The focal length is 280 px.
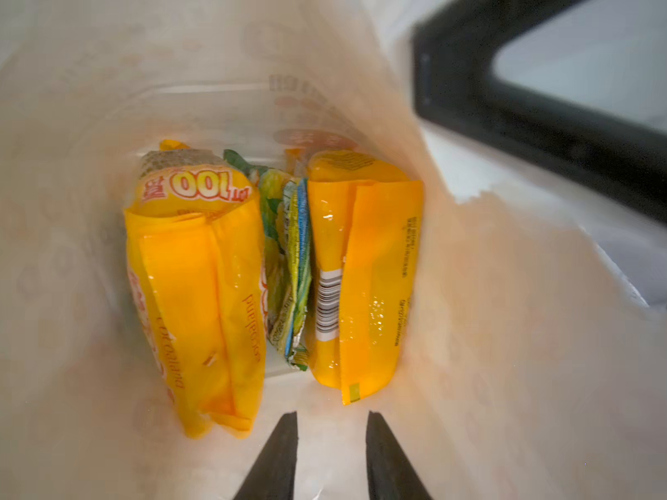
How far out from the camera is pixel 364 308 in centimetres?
17.3

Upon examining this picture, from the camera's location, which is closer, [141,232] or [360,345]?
[141,232]

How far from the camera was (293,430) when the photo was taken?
86 mm

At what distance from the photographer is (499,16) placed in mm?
58

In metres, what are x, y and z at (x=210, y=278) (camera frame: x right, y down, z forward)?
(-0.066, 0.015, 0.150)

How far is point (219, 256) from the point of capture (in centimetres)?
14.8

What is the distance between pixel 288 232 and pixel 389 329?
0.090 meters

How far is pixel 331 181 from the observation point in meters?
0.147

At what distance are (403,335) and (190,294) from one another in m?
0.140

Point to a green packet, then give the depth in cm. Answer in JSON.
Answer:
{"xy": [291, 268], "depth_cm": 17.9}

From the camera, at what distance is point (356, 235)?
0.153 m

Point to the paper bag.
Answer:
(53, 217)

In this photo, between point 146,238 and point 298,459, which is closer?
point 146,238

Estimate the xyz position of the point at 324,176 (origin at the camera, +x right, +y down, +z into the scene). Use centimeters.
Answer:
(-0.5, -3.6, 15.1)

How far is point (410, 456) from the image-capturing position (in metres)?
0.190

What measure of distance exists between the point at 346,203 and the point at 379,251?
0.034 metres

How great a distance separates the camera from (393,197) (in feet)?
0.499

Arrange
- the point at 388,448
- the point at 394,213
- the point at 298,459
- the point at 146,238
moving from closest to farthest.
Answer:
the point at 388,448 → the point at 146,238 → the point at 394,213 → the point at 298,459

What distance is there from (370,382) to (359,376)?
1.2 cm
